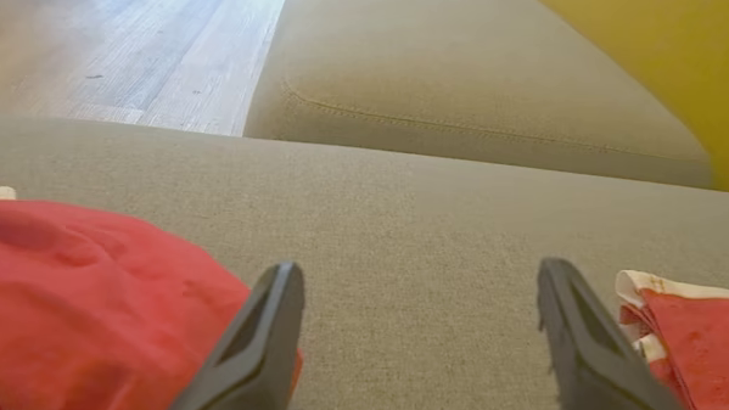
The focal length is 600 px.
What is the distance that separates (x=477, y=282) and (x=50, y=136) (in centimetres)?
29.8

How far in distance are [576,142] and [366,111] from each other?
238 millimetres

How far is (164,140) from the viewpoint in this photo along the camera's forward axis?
0.43 m

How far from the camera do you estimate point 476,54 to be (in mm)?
771

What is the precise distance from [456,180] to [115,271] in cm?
27.8

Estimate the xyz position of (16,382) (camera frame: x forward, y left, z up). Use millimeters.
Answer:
(170, 96, -49)

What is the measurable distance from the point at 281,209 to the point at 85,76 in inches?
48.98

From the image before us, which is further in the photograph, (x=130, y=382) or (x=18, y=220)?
(x=18, y=220)

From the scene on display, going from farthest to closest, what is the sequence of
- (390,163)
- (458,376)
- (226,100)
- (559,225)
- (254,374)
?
(226,100) → (390,163) → (559,225) → (458,376) → (254,374)

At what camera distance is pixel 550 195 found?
1.411ft

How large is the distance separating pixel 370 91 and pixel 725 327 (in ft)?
1.54

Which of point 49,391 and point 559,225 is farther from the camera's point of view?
point 559,225

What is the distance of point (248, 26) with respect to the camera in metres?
1.95

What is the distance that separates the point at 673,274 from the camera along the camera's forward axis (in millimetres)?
348

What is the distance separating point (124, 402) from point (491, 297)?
0.19m

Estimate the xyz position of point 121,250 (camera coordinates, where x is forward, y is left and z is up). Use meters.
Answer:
(0.224, 0.087, -0.017)

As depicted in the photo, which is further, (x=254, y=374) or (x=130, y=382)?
(x=130, y=382)

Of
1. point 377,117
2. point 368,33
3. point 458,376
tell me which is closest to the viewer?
point 458,376

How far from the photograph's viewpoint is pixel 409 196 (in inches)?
15.50

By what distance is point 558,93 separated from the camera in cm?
70.7

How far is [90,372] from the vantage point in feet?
0.56

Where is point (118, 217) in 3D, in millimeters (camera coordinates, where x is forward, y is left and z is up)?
(249, 98, -5)

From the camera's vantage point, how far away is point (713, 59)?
2.593ft
